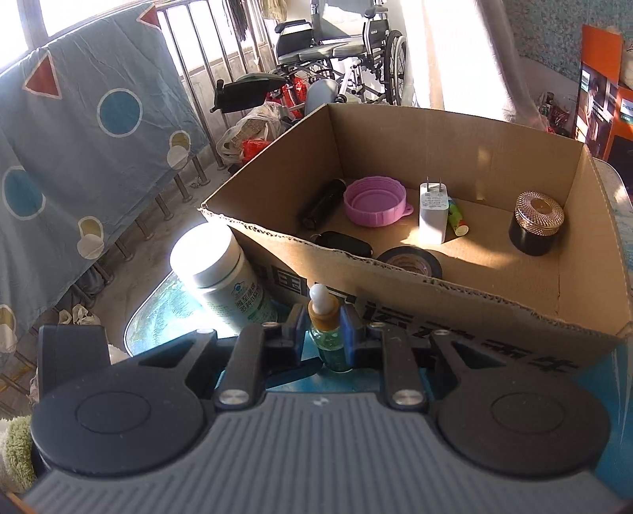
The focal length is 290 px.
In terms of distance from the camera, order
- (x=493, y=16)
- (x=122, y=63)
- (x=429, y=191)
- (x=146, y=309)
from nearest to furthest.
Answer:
(x=429, y=191), (x=146, y=309), (x=493, y=16), (x=122, y=63)

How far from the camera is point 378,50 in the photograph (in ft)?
4.07

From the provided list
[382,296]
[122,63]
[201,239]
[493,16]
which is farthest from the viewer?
[122,63]

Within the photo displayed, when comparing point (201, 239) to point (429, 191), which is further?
point (429, 191)

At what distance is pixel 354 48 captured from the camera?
3.648 feet

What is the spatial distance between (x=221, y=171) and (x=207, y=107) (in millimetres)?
383

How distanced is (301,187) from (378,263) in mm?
208

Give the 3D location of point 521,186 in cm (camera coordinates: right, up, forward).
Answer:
(23.2, 6.5, 28.2)

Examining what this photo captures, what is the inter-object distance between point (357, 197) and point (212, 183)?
1356mm

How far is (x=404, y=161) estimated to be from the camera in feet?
1.15

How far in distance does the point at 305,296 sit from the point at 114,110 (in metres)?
1.27

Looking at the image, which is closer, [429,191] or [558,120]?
[429,191]

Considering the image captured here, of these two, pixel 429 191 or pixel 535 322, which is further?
pixel 429 191

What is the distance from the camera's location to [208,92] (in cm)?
143.9

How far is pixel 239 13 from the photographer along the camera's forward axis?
1.38 metres

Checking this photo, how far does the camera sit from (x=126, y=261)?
119.2 cm

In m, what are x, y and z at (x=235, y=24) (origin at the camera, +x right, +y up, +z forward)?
(-0.519, 1.337, 1.406)

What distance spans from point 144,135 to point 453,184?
1.31 metres

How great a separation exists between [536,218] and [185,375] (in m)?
0.31

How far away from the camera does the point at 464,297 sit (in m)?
0.14

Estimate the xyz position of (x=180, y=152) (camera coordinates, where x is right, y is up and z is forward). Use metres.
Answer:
(-0.697, 0.449, 1.319)

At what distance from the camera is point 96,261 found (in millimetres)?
1046

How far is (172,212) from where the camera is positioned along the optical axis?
140.2 cm
